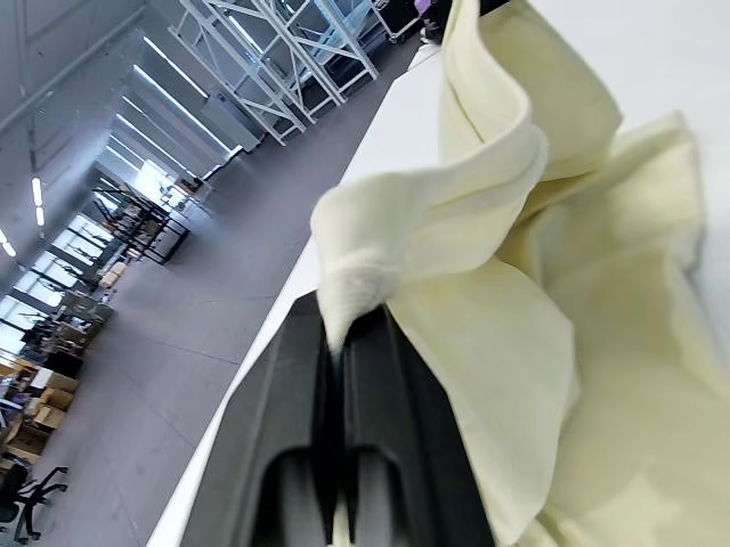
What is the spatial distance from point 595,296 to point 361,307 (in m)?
0.22

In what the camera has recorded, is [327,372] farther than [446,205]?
No

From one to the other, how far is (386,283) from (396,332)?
0.01 metres

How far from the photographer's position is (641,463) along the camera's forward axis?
165 millimetres

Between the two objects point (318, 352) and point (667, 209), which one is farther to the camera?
point (667, 209)

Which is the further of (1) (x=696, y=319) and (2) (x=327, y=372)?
(1) (x=696, y=319)

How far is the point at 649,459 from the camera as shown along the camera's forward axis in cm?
16.4

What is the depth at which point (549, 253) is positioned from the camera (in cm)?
26.2

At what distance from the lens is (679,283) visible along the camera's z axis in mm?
197

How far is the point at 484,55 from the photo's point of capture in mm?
116

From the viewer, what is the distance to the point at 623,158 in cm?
26.4

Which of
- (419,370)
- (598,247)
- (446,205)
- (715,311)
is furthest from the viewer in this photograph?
(598,247)

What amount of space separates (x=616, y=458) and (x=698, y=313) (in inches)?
3.49

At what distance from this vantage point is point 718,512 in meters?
0.14

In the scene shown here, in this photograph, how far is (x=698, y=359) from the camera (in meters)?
0.17

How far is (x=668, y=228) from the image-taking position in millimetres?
219

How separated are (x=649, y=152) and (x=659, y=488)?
0.23 metres

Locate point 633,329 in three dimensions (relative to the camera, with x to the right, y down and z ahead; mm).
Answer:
(156, 23, 200)

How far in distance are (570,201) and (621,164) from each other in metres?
0.04

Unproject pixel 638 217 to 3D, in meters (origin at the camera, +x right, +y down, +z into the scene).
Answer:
(0.187, -0.050, 0.236)

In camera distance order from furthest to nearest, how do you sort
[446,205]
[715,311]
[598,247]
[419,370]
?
1. [598,247]
2. [715,311]
3. [446,205]
4. [419,370]

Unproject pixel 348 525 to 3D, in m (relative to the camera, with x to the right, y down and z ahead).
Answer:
(-0.003, 0.042, 0.062)

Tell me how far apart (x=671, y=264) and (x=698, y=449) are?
0.348ft
